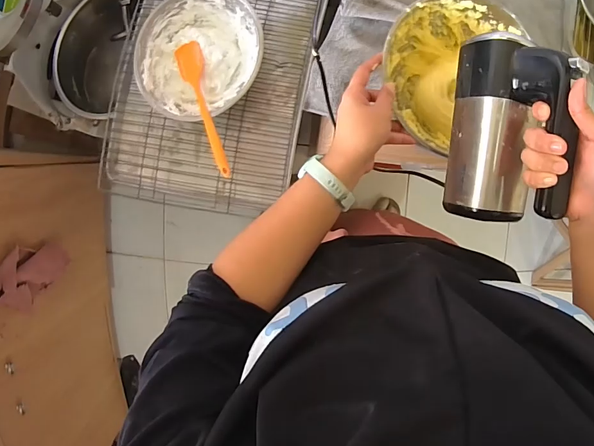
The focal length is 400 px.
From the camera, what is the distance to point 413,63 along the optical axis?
487 millimetres

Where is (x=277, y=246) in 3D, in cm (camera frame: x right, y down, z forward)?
(-1.8, 2.1, 36.2)

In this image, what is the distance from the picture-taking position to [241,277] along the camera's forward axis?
357 millimetres

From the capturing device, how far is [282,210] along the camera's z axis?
37.1cm

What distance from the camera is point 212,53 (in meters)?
0.670

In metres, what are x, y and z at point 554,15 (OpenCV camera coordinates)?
(0.401, -0.343, 0.479)

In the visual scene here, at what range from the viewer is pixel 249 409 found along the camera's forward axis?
0.598 feet

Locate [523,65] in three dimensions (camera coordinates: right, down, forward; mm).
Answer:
(196, -141, 290)

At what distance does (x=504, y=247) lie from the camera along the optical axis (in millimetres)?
1299

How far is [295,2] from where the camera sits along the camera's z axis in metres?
0.737

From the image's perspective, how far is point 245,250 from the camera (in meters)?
0.364

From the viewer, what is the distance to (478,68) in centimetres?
33.2
